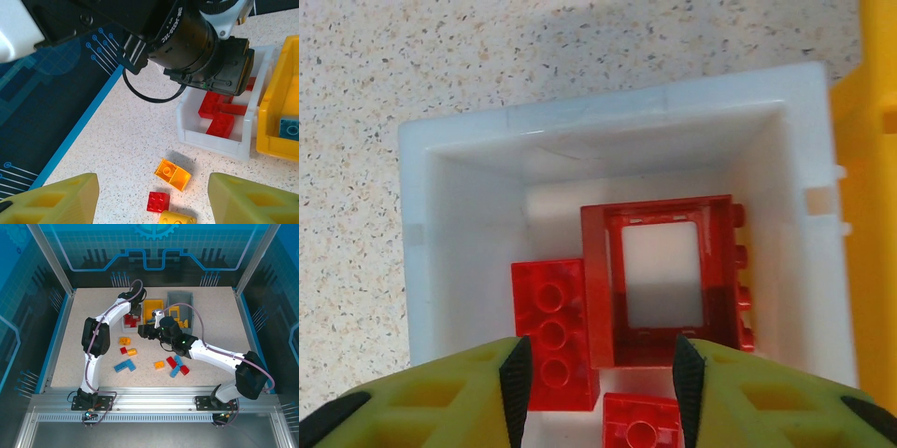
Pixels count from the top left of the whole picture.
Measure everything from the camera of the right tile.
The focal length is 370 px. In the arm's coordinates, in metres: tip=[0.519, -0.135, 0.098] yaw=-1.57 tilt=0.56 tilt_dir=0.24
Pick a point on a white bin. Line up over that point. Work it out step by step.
White bin: at (467, 158)
Going straight down, the gripper lands at: (626, 313)
Error right in the picture ~ -0.046 m
Error up in the picture ~ 0.056 m
Picture right, in the arm's axes = (cos(yaw), sin(yaw)) = (cos(-1.57), sin(-1.57)) = (0.001, -1.000)
Picture up, in the arm's axes = (-sin(yaw), cos(yaw)) = (1.000, 0.001)
Move = error right * picture right + error up * picture up = -0.046 * (0.001, -1.000) + 0.056 * (1.000, 0.001) = (0.056, 0.046) m
Goal = tip + move = (0.519, -0.135) + (0.056, 0.046) = (0.575, -0.089) m
Length of the move = sqrt(0.056**2 + 0.046**2) = 0.072 m
Lined up already (within 0.02 m)? 0.072 >= 0.02, so no
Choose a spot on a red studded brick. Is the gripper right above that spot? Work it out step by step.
Red studded brick: at (549, 332)
Going straight down, the gripper lands at: (626, 313)
Error right in the picture ~ -0.031 m
Error up in the picture ~ -0.007 m
Picture right, in the arm's axes = (cos(yaw), sin(yaw)) = (cos(-1.57), sin(-1.57)) = (0.001, -1.000)
Picture up, in the arm's axes = (-sin(yaw), cos(yaw)) = (1.000, 0.001)
Move = error right * picture right + error up * picture up = -0.031 * (0.001, -1.000) + (-0.007) * (1.000, 0.001) = (-0.007, 0.031) m
Goal = tip + move = (0.519, -0.135) + (-0.007, 0.031) = (0.512, -0.104) m
Length of the move = sqrt((-0.007)**2 + 0.031**2) = 0.032 m
Lined up (within 0.02 m)? 0.032 >= 0.02, so no
